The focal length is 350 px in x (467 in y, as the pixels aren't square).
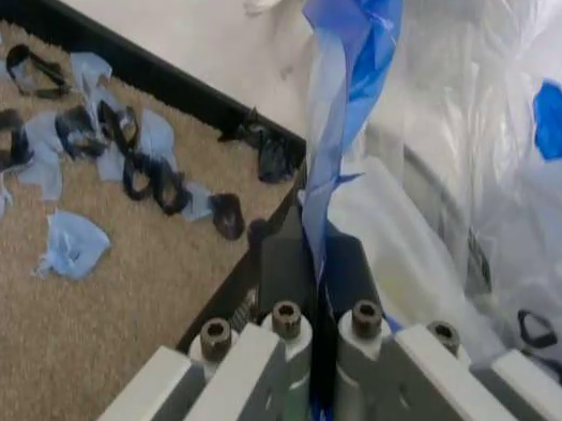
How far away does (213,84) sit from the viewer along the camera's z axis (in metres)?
0.51

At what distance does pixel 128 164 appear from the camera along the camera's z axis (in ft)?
1.40

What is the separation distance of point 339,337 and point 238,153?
1.603 feet

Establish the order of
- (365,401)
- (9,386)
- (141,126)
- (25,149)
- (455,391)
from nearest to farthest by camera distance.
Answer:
(455,391) → (365,401) → (9,386) → (25,149) → (141,126)

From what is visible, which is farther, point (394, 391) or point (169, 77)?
point (169, 77)

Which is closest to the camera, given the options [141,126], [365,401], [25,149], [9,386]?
[365,401]

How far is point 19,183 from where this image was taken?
356 mm

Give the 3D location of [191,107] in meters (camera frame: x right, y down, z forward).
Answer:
(-0.132, -0.114, 0.515)

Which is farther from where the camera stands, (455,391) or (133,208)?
(133,208)

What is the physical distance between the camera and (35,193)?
1.186ft

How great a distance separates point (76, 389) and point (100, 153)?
0.20 metres

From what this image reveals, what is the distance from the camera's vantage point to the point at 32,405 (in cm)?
29.8

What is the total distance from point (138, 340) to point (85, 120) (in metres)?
0.21

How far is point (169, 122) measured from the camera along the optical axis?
1.637 ft

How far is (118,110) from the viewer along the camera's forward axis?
1.450 feet

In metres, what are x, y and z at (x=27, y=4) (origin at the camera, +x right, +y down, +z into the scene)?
(-0.298, -0.181, 0.405)

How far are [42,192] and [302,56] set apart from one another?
342mm

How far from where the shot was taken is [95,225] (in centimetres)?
38.4

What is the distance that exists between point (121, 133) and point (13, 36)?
0.14m

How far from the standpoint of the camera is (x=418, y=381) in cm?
6.7

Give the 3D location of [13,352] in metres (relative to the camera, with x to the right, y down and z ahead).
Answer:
(-0.241, 0.096, 0.303)

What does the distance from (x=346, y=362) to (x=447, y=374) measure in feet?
0.08

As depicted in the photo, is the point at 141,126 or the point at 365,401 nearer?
the point at 365,401
